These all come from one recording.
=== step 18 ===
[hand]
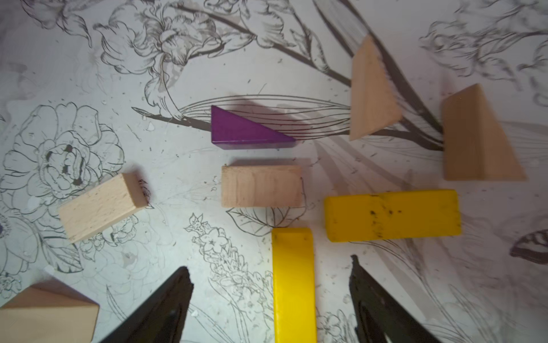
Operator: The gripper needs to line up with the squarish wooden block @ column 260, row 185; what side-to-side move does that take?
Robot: Left by 0.8 centimeters.
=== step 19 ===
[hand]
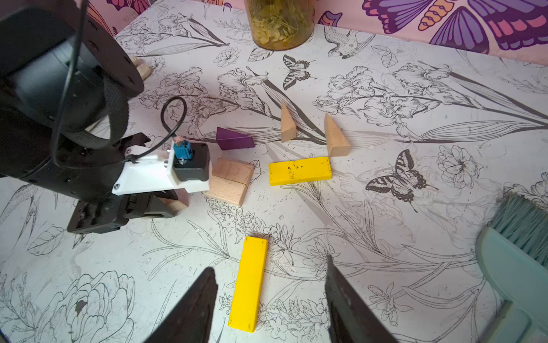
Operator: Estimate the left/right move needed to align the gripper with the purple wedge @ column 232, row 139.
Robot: Left by 6.0 centimeters.
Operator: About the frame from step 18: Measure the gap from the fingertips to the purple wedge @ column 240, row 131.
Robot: 8.5 centimeters.
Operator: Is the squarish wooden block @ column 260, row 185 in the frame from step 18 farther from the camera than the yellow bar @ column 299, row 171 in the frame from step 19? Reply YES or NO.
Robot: NO.
